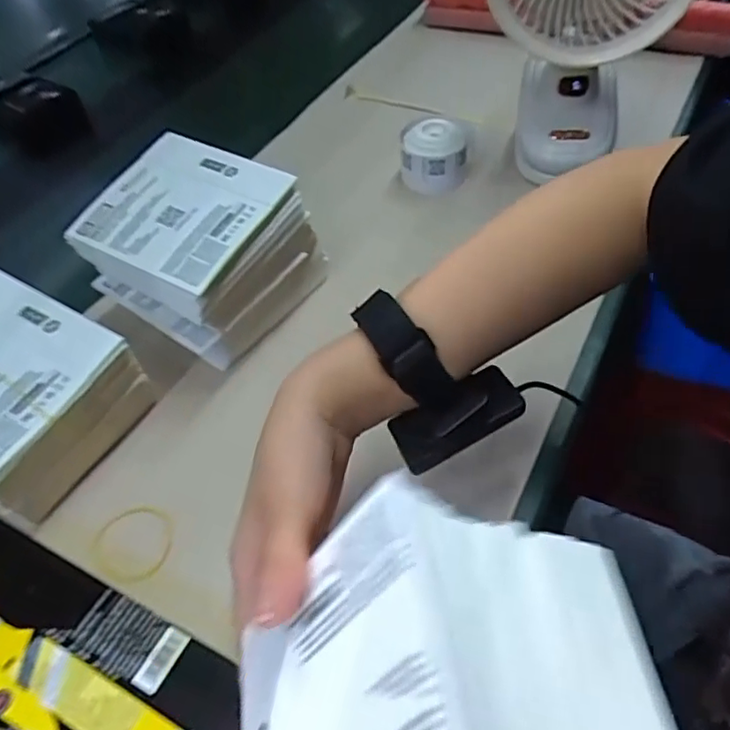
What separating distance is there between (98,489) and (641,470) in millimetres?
459

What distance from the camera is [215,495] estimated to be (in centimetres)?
37.9

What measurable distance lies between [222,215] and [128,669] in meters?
0.275

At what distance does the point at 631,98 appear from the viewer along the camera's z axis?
0.713 m

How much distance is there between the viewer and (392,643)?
0.178 metres

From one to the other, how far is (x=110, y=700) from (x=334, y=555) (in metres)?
0.184

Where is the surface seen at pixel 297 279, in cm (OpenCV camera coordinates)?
(-5.2, -6.7, 47.7)

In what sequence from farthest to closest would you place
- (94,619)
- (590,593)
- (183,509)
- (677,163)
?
(183,509) > (94,619) > (677,163) > (590,593)

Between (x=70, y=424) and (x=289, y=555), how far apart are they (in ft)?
0.681

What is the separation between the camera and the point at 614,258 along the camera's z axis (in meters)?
0.307

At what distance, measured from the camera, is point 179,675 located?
1.058 feet

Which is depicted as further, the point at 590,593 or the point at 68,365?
the point at 68,365

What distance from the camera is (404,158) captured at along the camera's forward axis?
0.559 meters

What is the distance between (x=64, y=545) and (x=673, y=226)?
0.376 m

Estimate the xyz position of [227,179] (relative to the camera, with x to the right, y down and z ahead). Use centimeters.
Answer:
(-9.7, -13.1, 43.1)

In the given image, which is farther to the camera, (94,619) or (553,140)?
(553,140)

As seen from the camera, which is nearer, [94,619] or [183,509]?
[94,619]

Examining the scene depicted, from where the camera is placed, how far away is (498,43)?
29.62 inches

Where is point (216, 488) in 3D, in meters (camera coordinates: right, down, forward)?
(-0.093, 0.077, 0.384)

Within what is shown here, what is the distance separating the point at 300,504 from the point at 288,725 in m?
0.076

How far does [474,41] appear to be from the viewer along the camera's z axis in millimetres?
781

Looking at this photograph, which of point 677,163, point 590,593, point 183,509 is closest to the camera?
point 590,593

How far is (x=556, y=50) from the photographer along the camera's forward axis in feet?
1.578
